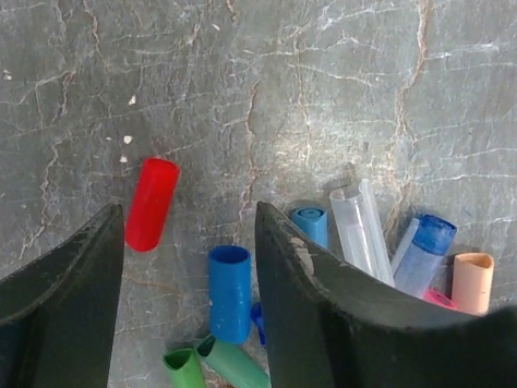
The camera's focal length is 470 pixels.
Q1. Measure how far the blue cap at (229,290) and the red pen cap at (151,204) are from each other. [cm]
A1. I get 4 cm.

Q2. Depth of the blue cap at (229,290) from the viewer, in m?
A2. Somewhere near 0.16 m.

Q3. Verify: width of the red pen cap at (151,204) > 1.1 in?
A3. no

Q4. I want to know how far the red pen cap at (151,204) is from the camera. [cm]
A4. Close to 16 cm.

